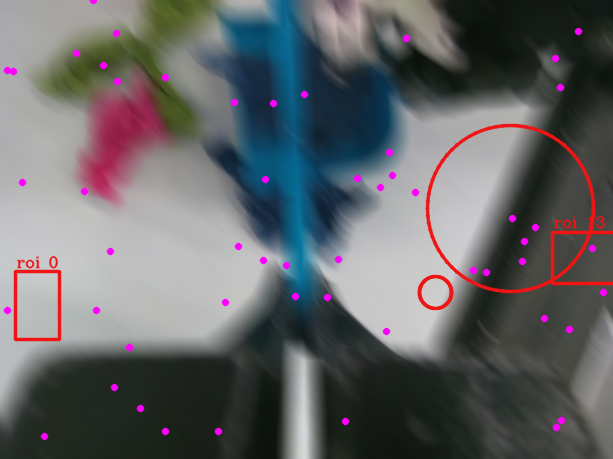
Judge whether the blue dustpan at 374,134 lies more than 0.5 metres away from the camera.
No.
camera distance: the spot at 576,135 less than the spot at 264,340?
No.
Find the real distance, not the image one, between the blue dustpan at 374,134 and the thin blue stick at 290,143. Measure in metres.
0.163
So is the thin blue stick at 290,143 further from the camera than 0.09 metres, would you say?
Yes.
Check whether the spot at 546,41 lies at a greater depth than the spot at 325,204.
No.
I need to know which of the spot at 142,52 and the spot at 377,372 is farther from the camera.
spot at 142,52
